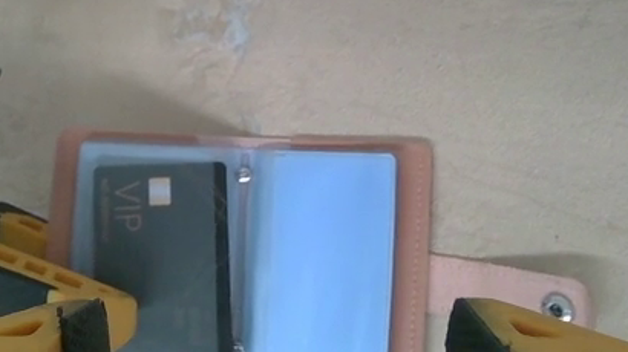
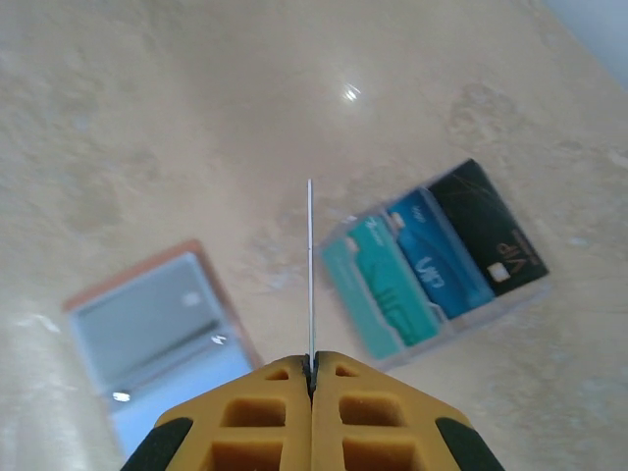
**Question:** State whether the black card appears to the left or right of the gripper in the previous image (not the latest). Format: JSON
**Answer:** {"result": "left"}

